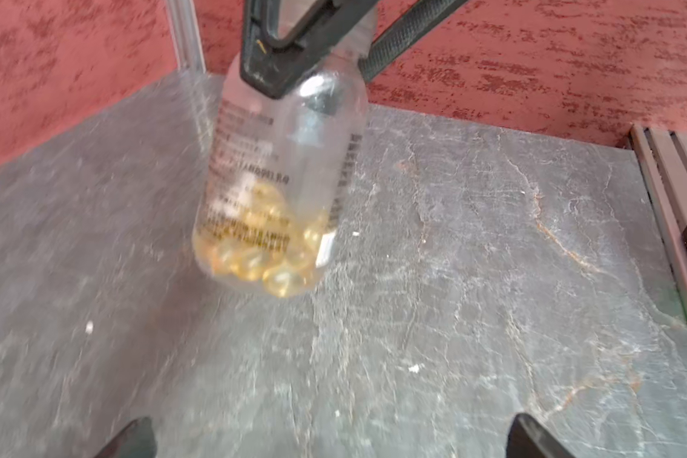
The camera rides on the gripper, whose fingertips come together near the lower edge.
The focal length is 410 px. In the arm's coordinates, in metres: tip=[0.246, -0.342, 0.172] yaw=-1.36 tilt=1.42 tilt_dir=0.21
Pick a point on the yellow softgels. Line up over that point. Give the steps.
Yellow softgels: pixel (275, 261)
Where the gripper would land: below the picture
Offset right in the picture ≈ -0.016 m
Offset up in the picture ≈ 0.054 m
Picture right, in the arm's axes = (cos(yaw), sin(yaw)) = (cos(-1.36), sin(-1.36)) = (0.209, -0.978)
Picture up, in the arm's axes = (-sin(yaw), cos(yaw)) = (0.978, 0.209)
Move = offset right × picture right + offset up × picture up = -0.016 × (0.209, -0.978) + 0.054 × (0.978, 0.209) = (0.049, 0.027) m
New position = tip + move = (0.246, -0.342) + (0.049, 0.027) = (0.295, -0.315) m
Distance to move = √(0.049² + 0.027²) = 0.056 m
Already lined up (within 0.02 m)? 0.056 ≥ 0.02, so no
